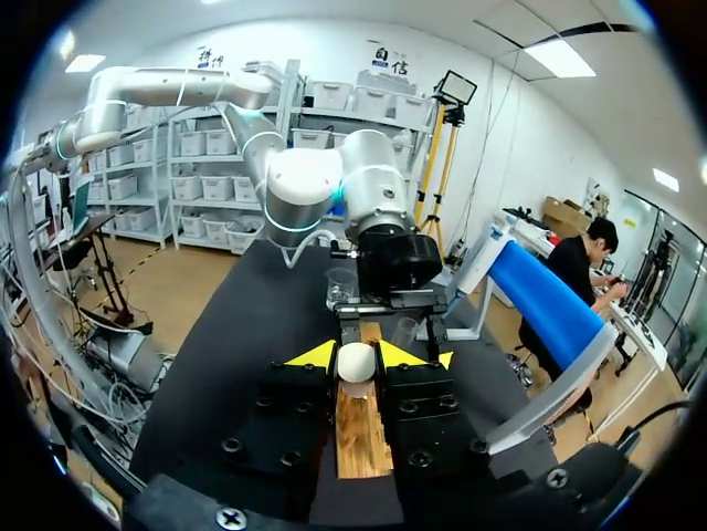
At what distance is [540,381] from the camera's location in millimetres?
1196

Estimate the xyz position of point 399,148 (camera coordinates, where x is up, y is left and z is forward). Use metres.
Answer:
(0.826, -0.310, 1.599)

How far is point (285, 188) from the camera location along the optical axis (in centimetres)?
28.4

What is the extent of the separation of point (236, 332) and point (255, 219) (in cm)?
187.0

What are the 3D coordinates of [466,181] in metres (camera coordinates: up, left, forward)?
(0.864, -1.223, 2.326)

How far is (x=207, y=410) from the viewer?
0.242 m

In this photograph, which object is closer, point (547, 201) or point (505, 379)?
point (505, 379)

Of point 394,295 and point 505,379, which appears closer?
point 394,295

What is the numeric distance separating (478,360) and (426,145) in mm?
1961

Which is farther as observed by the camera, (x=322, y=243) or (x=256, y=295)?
(x=322, y=243)

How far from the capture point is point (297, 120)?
5.941 feet

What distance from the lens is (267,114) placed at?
1812mm

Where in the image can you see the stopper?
(354, 366)

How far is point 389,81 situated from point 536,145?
6.737ft

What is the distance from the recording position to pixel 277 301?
512 mm

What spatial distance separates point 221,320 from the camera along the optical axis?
1.376ft

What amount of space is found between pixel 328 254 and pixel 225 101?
0.561m

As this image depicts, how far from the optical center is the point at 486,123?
2.012 m
